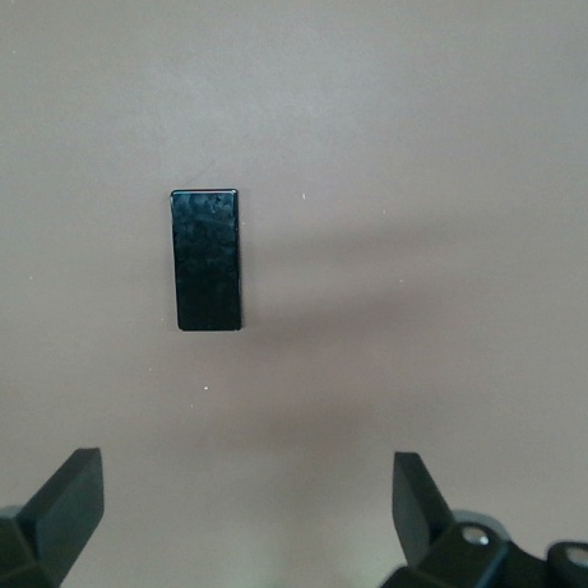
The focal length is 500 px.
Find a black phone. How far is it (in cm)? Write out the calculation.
Location: (203, 214)
Edges: (204, 191), (208, 329)
Span in the image = √((208 - 204)² + (329 - 191)²) = 138 px
True span ≈ 15.6 cm
Distance = focal length × true span / span in the image = 500 × 15.6 / 138 = 56.5 cm
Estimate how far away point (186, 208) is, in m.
0.534
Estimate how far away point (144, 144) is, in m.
0.524
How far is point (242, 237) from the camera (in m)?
0.549
